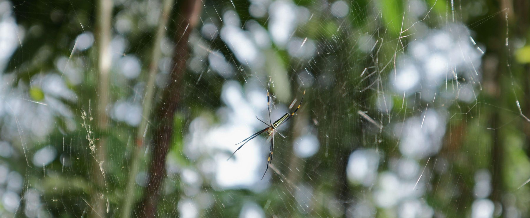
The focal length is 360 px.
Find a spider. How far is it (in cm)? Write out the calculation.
Location: (270, 127)
Endpoints: (261, 178), (304, 90)
Apparent span = √((304 − 261)² + (178 − 90)²) = 98 px
True span ≈ 12.0 cm
Distance = focal length × true span / apparent span = 360 × 12.0 / 98 = 44.1 cm
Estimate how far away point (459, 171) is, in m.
0.393
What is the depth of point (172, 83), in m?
0.312
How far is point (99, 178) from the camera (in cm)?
29.2
